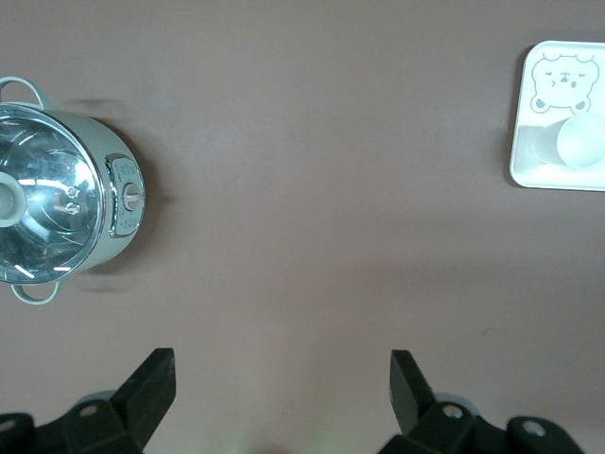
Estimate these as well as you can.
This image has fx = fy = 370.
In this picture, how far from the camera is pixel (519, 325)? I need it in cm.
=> 63.4
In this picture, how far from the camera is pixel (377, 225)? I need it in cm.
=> 61.2
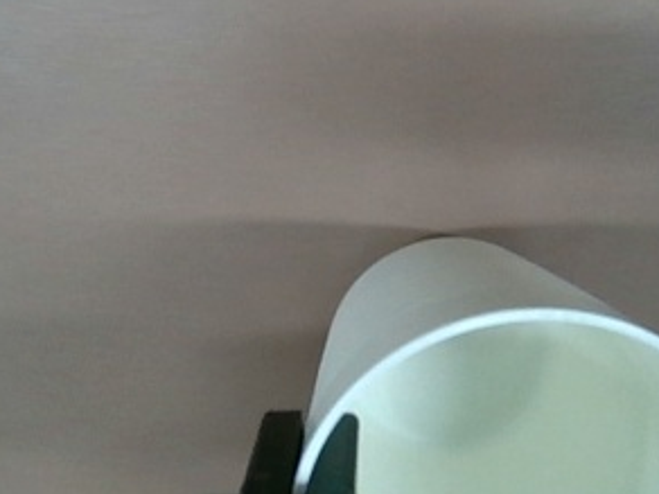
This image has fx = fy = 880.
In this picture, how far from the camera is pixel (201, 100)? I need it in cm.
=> 20.7
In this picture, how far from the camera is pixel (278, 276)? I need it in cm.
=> 21.7
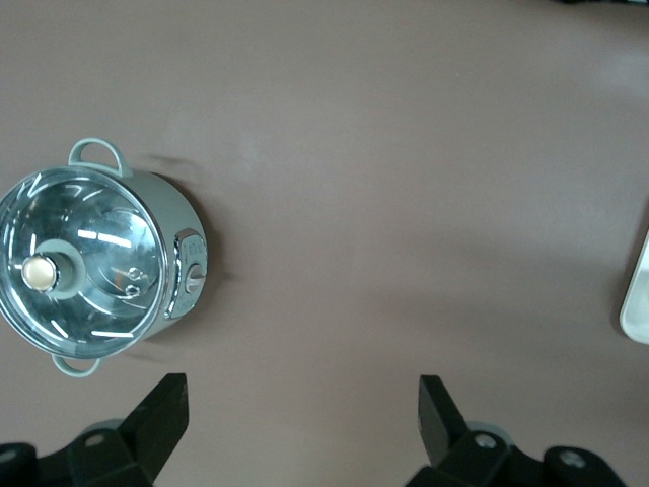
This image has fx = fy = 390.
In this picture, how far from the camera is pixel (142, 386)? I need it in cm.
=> 63.9
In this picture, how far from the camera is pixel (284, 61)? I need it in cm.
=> 55.6
